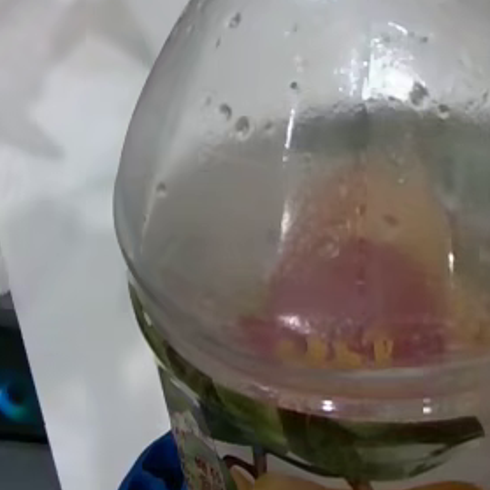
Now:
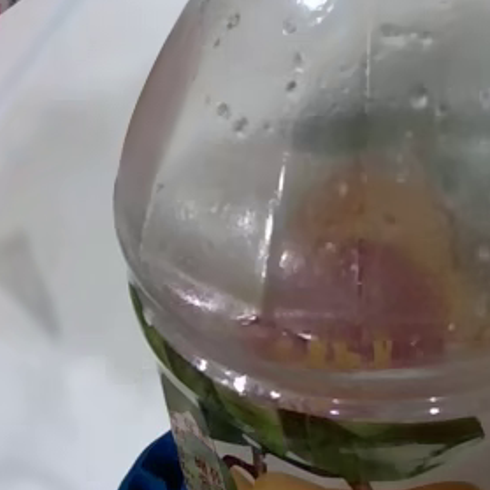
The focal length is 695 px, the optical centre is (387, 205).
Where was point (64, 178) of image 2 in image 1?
out of view
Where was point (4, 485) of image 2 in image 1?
[102, 194]
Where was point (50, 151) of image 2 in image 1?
out of view
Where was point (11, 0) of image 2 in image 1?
out of view
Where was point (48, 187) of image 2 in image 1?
out of view
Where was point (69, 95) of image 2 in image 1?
out of view
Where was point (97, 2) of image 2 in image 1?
out of view
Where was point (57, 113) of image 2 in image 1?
out of view
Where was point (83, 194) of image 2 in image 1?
out of view
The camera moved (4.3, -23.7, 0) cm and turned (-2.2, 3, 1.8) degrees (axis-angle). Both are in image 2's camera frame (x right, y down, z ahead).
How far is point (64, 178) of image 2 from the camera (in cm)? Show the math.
Same point in image 1: out of view, so can't triangulate
Depth by eye: about 61.7 cm
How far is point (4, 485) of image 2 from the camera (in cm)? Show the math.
Same point in image 1: (102, 194)
Lens distortion: too large to triangulate
Depth by eye: about 52.3 cm
